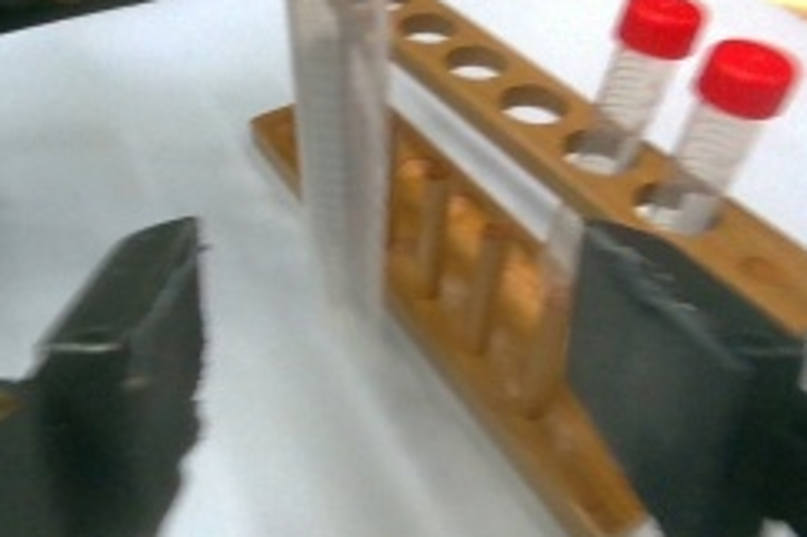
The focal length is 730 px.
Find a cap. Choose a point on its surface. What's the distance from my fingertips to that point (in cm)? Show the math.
Where the fingertips would meet: at (373, 278), depth ≈ 11.2 cm
Cap: at (751, 71), depth ≈ 17.0 cm
Ahead = object depth − fingertip depth = 17.0 − 11.2 = 5.8 cm
Right of the fingertips ≈ 9.4 cm
Down from the fingertips ≈ -4.5 cm
Straight-line distance = √(ahead² + right² + down²) = √(5.8² + 9.4² + (-4.5)²) = 11.9 cm
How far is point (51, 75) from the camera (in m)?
0.425
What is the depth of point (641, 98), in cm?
20.2
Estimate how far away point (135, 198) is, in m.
0.344
